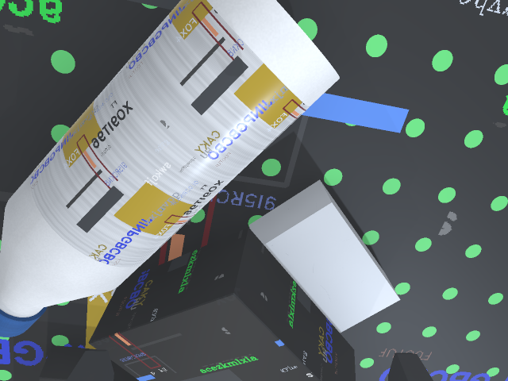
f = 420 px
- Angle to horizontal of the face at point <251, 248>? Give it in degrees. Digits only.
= 73
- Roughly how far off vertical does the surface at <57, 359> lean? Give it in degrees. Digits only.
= 0
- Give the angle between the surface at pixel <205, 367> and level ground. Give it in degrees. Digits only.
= 17
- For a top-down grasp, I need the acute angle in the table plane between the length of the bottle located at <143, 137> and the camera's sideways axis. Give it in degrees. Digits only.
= 44
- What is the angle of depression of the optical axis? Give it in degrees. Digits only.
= 61
